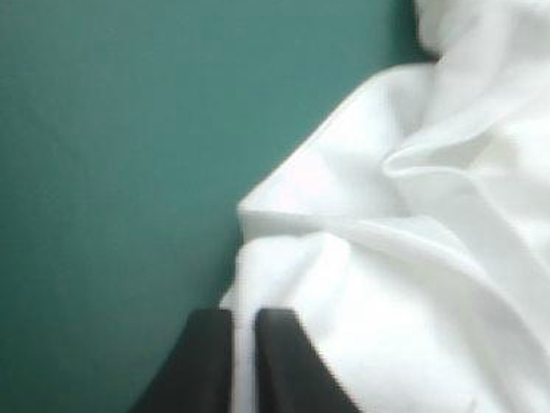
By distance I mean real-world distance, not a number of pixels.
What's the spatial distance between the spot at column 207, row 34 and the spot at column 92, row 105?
around 4.9cm
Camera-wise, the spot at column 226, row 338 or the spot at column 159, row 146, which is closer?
the spot at column 226, row 338
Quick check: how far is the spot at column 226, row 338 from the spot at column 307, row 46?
around 17.7cm
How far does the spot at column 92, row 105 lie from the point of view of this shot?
around 24.2cm
